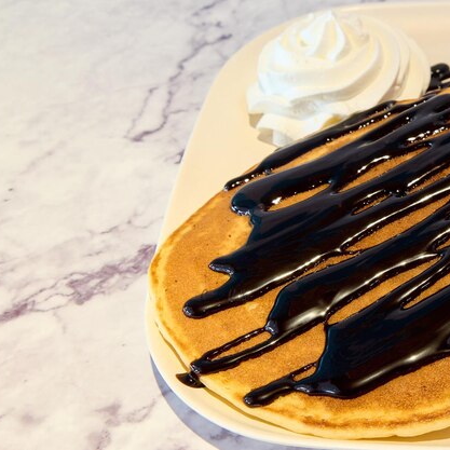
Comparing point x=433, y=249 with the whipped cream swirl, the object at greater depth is the whipped cream swirl.
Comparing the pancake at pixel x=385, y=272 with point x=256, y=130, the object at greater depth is point x=256, y=130.
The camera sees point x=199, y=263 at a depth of 34.2 cm.
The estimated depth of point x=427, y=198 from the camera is 33.8 cm.
